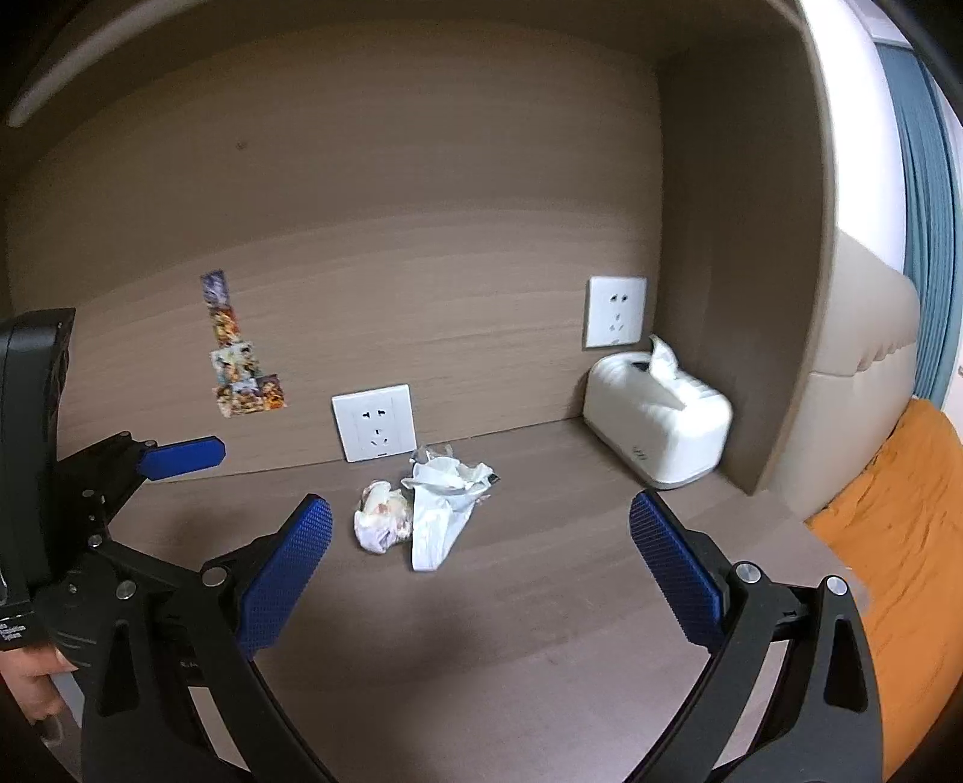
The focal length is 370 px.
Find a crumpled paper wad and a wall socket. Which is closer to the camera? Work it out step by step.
Crumpled paper wad: at (381, 524), depth ≈ 28.5 cm
Wall socket: at (375, 422), depth ≈ 39.9 cm
Depths: 28.5 < 39.9
Closer: crumpled paper wad
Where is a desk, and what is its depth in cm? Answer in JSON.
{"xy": [542, 633], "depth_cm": 22.7}
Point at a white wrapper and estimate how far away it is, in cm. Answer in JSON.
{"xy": [443, 512], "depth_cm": 29.6}
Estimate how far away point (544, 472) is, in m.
0.39
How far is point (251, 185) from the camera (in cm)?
26.0
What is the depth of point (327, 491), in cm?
37.0
